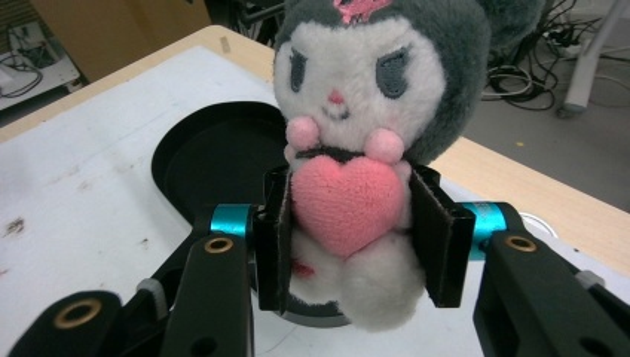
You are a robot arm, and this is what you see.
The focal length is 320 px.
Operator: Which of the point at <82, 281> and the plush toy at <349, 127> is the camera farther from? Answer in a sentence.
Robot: Of the point at <82, 281> and the plush toy at <349, 127>, the more distant from the viewpoint is the point at <82, 281>.
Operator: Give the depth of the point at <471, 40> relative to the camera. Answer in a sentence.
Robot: The distance between the lens and the point at <471, 40> is 8.3 centimeters.
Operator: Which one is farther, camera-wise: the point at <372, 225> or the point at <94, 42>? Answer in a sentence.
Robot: In this photo, of the point at <372, 225> and the point at <94, 42>, the more distant one is the point at <94, 42>.
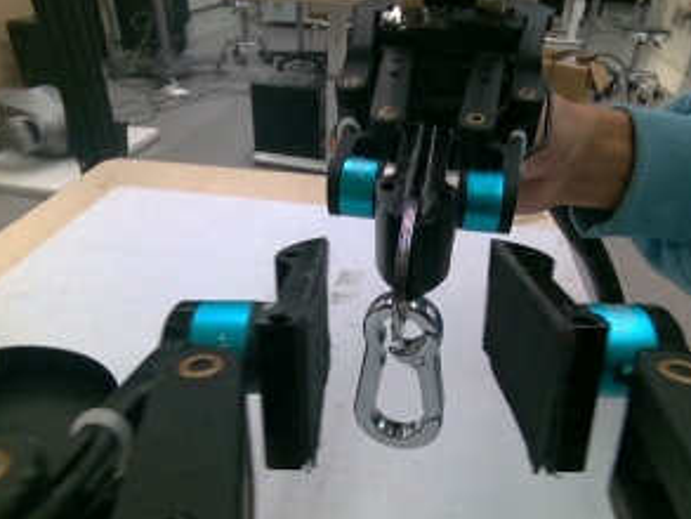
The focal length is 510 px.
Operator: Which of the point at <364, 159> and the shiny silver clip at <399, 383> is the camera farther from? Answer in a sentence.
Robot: Of the point at <364, 159> and the shiny silver clip at <399, 383>, the more distant from the viewpoint is the shiny silver clip at <399, 383>.
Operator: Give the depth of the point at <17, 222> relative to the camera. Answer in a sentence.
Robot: The distance between the lens and the point at <17, 222> is 55.0 centimeters.
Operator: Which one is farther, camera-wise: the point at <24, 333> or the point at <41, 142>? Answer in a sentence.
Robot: In this photo, of the point at <24, 333> and the point at <41, 142>, the more distant one is the point at <41, 142>.
